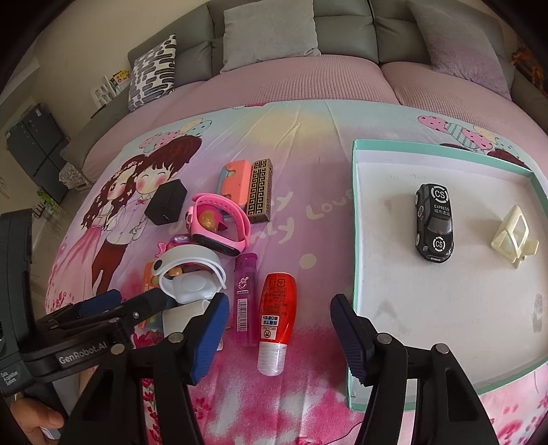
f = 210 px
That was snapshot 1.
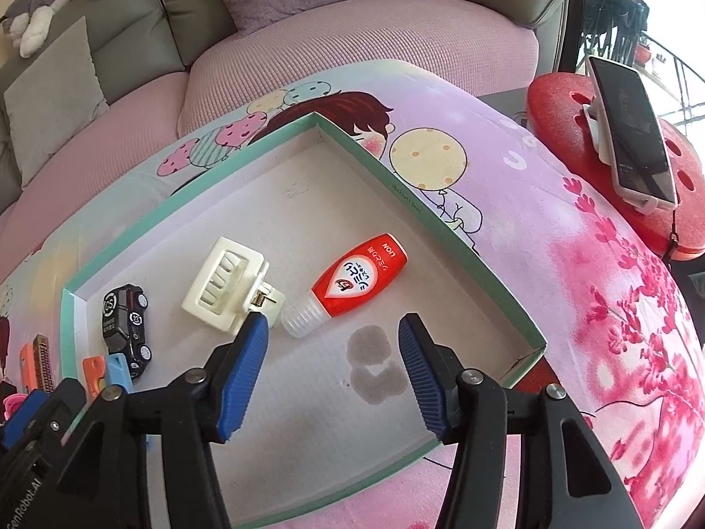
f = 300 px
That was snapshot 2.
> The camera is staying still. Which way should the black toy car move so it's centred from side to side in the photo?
right
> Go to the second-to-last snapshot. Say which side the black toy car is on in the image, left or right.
right
